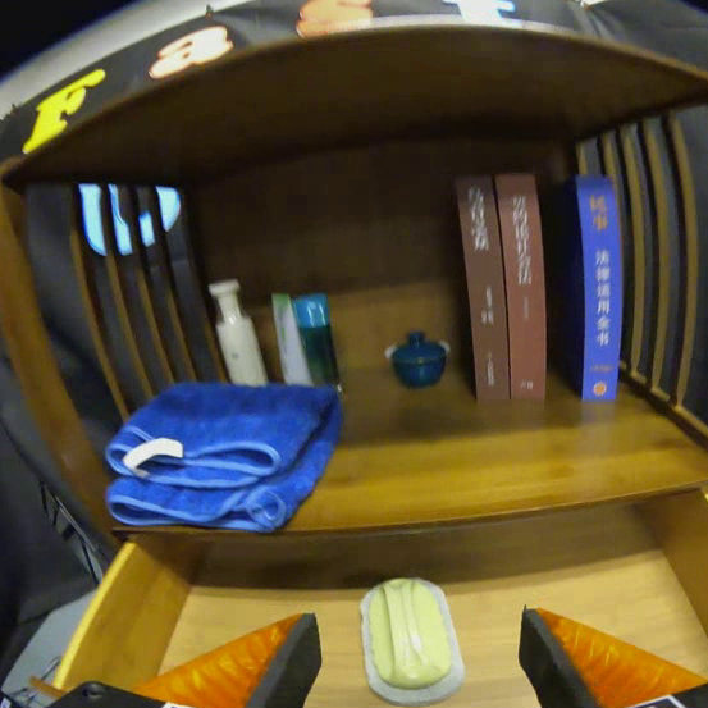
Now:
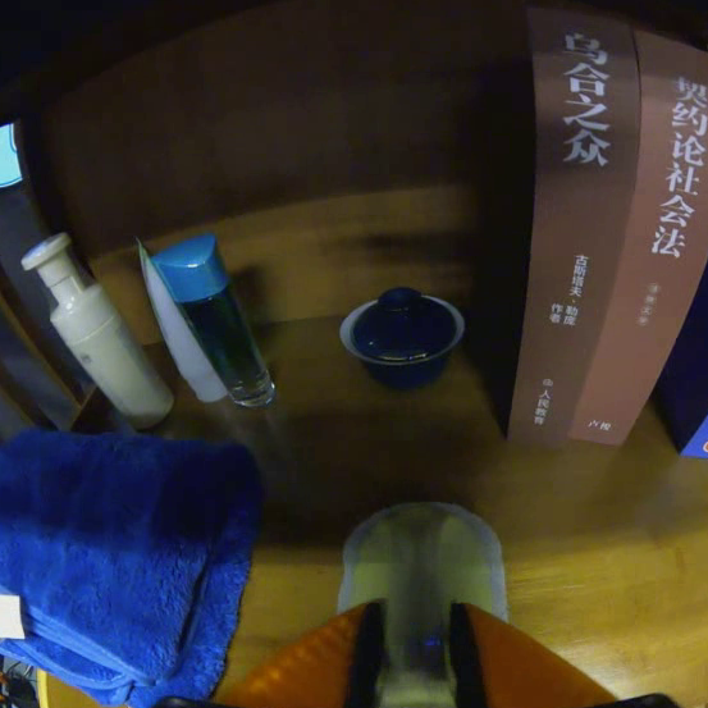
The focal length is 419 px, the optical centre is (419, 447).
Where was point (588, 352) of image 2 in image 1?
[506, 339]
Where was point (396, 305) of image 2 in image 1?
[413, 340]
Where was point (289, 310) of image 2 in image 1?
[352, 360]
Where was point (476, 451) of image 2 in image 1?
[461, 404]
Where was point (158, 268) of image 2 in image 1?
[290, 300]
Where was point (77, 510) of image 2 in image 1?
[238, 403]
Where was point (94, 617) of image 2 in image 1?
[247, 433]
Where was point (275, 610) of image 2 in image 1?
[349, 468]
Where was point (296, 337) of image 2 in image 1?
[356, 376]
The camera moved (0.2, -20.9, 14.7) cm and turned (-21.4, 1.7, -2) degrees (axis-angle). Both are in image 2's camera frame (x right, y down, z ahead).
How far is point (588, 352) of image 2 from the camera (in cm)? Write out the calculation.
Match in image 1: (506, 339)
Lens distortion: too large to triangulate
Estimated depth ≈ 17.7 cm
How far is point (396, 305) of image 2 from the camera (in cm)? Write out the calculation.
Match in image 1: (413, 340)
Lens distortion: too large to triangulate
Estimated depth ≈ 23.8 cm
